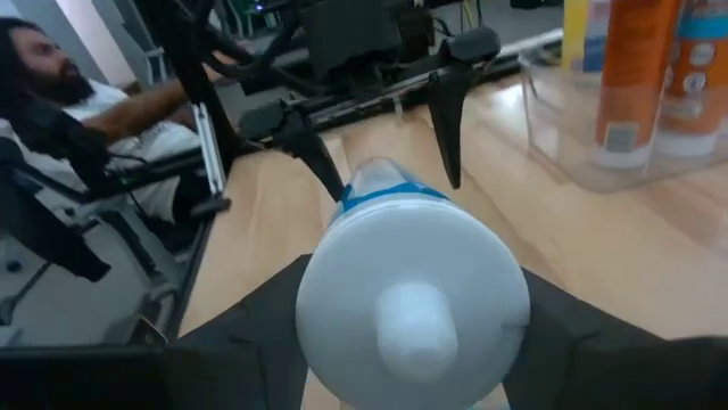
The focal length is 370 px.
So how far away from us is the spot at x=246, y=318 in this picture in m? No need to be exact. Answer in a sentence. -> The spot at x=246, y=318 has a depth from the camera of 0.07 m.
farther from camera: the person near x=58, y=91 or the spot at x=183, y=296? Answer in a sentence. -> Of the person near x=58, y=91 and the spot at x=183, y=296, the more distant from the viewpoint is the person near x=58, y=91.
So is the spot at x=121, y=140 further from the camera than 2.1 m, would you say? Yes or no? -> no
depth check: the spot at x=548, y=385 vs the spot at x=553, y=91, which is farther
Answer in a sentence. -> Seen from the camera, of the spot at x=548, y=385 and the spot at x=553, y=91 the further one is the spot at x=553, y=91.
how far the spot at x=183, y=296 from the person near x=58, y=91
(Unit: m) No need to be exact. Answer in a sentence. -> A string stretched from the spot at x=183, y=296 to the person near x=58, y=91 would measure 1.08 m.
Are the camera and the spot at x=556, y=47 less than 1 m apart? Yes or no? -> yes
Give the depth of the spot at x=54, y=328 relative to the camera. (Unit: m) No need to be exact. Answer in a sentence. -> The range from the camera to the spot at x=54, y=328 is 1.78 m.
